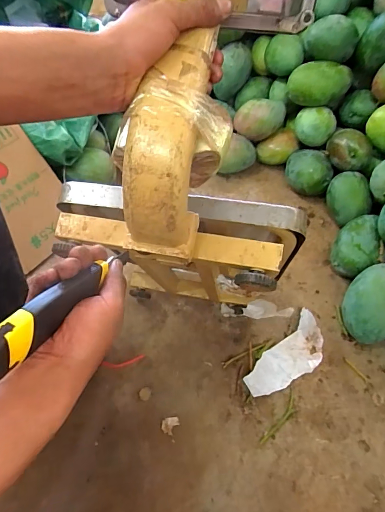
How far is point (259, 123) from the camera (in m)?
0.880
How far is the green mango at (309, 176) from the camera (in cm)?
86.0
